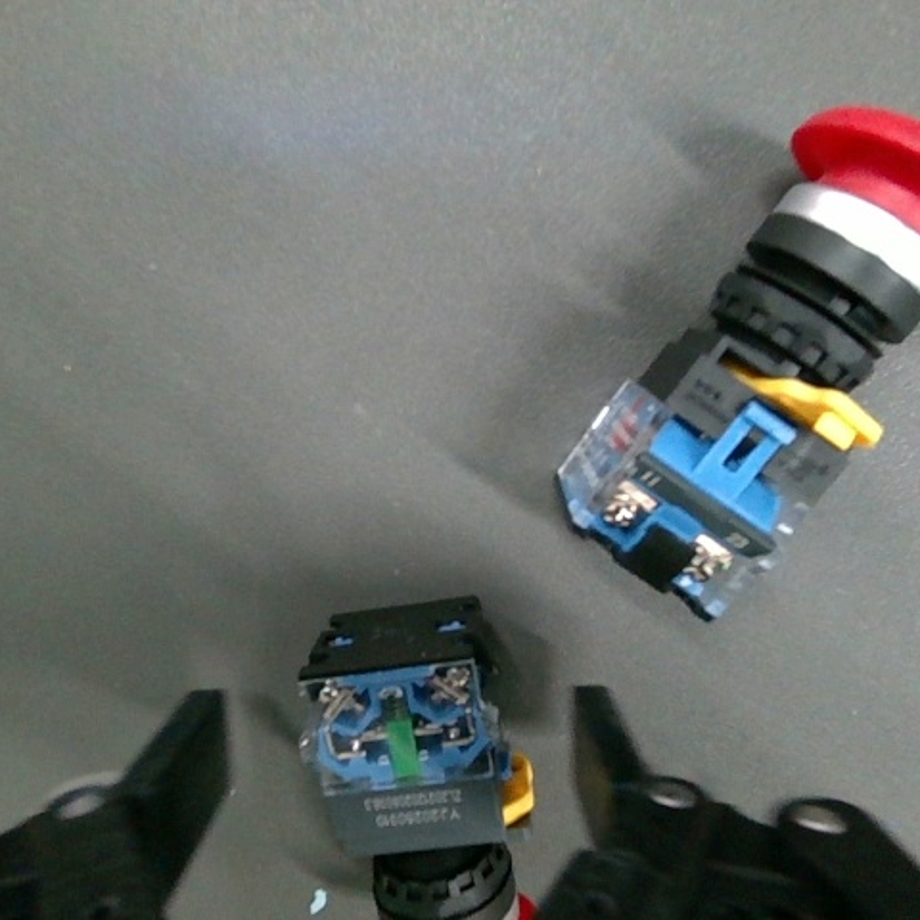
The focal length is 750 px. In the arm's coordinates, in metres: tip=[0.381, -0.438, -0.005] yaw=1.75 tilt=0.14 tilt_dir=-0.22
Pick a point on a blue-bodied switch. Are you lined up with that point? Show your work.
Blue-bodied switch: at (401, 729)
Spot straight below the gripper: (402, 749)
Error right in the picture ≈ 0.003 m
Error up in the picture ≈ 0.020 m
Picture right, in the arm's axes = (cos(yaw), sin(yaw)) = (cos(1.75), sin(1.75)) = (-0.178, 0.984)
Picture up, in the arm's axes = (-sin(yaw), cos(yaw)) = (-0.984, -0.178)
Move = error right · picture right + error up · picture up = 0.003 · (-0.178, 0.984) + 0.020 · (-0.984, -0.178) = (-0.020, -0.001) m
New position = tip + move = (0.381, -0.438) + (-0.020, -0.001) = (0.361, -0.439) m
Distance to move = √((-0.020)² + (-0.001)²) = 0.02002 m
Lined up (within 0.02 m)? 0.02002 ≥ 0.02, so no
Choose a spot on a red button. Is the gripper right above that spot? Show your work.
Red button: at (786, 363)
Spot straight below the gripper: (402, 749)
Error right in the picture ≈ 0.065 m
Error up in the picture ≈ 0.086 m
Picture right, in the arm's axes = (cos(yaw), sin(yaw)) = (cos(1.75), sin(1.75)) = (-0.178, 0.984)
Picture up, in the arm's axes = (-sin(yaw), cos(yaw)) = (-0.984, -0.178)
Move = error right · picture right + error up · picture up = 0.065 · (-0.178, 0.984) + 0.086 · (-0.984, -0.178) = (-0.096, 0.049) m
New position = tip + move = (0.381, -0.438) + (-0.096, 0.049) = (0.285, -0.389) m
Distance to move = √((-0.096)² + 0.049²) = 0.108 m
Lined up (within 0.02 m)? 0.108 ≥ 0.02, so no
